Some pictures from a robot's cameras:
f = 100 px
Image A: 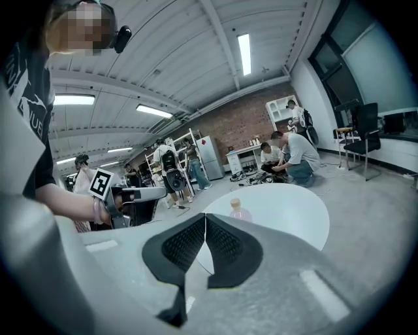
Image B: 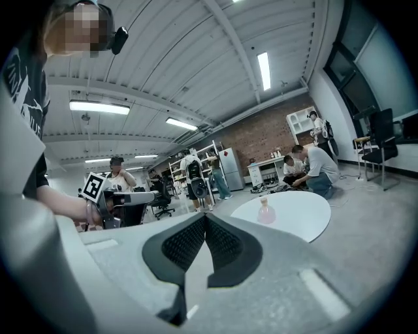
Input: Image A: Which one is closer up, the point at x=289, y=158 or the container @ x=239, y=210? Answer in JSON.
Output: {"result": "container @ x=239, y=210"}
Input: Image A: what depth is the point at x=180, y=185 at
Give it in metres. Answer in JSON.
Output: {"result_m": 1.92}
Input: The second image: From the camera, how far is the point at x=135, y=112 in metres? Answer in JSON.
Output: {"result_m": 2.07}
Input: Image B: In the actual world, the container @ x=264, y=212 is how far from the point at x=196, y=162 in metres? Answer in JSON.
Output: {"result_m": 1.90}
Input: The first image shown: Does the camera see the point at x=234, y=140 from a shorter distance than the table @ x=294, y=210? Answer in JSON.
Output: {"result": false}
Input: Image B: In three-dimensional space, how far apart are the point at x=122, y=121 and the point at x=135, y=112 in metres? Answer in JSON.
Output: {"result_m": 0.50}
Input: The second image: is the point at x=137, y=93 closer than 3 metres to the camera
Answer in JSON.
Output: {"result": true}
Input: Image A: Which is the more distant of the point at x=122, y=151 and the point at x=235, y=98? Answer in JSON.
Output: {"result": "point at x=122, y=151"}
